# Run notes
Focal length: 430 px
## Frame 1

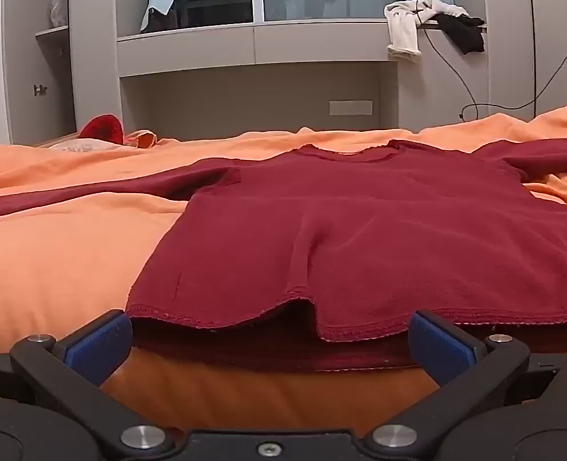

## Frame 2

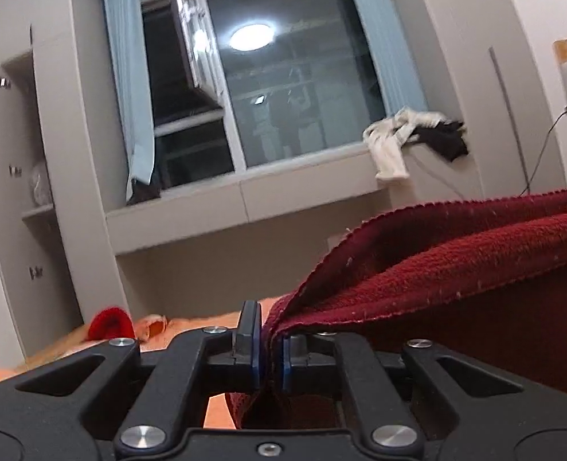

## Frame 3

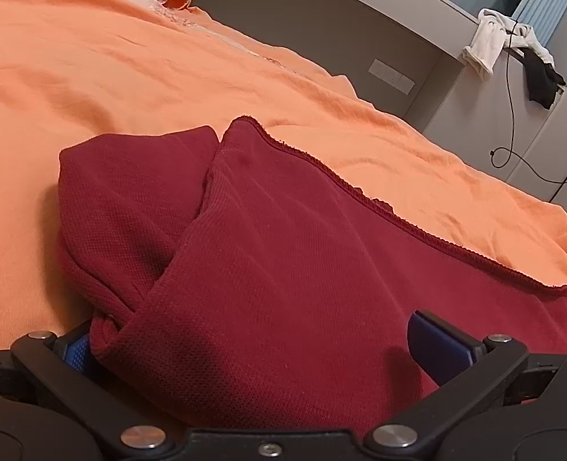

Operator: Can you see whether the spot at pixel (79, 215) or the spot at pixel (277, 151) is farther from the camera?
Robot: spot at pixel (277, 151)
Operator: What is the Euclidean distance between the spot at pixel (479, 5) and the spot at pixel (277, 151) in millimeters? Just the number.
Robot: 2587
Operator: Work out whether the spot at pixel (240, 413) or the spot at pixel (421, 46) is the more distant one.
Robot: spot at pixel (421, 46)
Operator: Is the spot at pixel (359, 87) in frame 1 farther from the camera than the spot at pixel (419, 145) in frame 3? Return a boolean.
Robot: true
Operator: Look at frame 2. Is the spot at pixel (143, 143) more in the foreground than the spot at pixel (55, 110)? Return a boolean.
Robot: false
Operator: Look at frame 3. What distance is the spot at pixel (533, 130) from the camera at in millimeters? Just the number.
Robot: 1657
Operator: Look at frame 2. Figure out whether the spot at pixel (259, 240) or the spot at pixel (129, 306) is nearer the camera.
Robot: spot at pixel (129, 306)
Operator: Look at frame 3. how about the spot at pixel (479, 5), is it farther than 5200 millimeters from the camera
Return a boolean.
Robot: false
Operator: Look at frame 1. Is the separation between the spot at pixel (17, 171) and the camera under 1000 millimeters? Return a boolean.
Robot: true
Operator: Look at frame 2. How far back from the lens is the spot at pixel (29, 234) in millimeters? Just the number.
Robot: 2059
